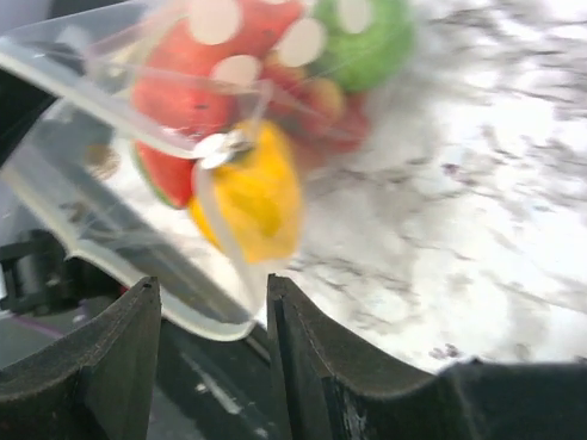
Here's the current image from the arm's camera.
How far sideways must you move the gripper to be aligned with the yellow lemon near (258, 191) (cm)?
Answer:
right by 2.0 centimeters
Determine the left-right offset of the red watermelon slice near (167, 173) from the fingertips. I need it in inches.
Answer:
left by 1.2 inches
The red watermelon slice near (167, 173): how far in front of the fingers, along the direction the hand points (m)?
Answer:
0.110 meters
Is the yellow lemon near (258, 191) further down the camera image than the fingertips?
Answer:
no
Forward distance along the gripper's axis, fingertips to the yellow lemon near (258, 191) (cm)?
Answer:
10.3 centimeters
